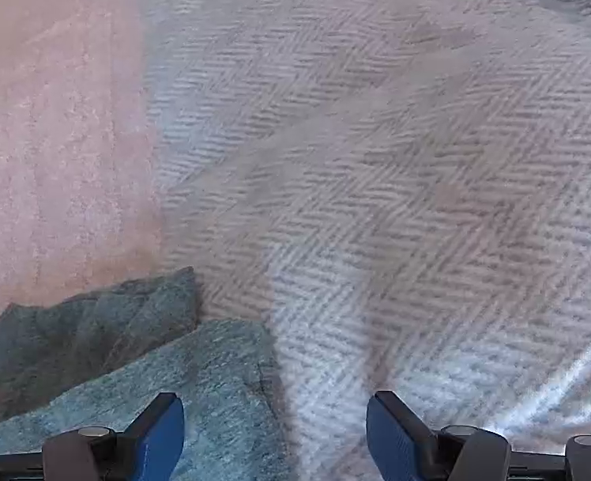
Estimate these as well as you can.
Q: Pixel (82, 23) to pixel (9, 282), how far, in mm? Reply in plain English.
A: It comes to 193 millimetres.
Q: Which is farther away in this picture, pixel (120, 251) or pixel (359, 96)? Reply in plain English.
A: Pixel (120, 251).
Q: Estimate the camera's range to pixel (264, 191). Give it in mm. Reply in plain English.
A: 212 millimetres from the camera.
Q: What's the camera depth reading for pixel (103, 32), in mm? Reply in plain English.
A: 351 millimetres, roughly.
Q: camera distance: pixel (419, 244) less than pixel (82, 23)? (yes/no)
A: Yes
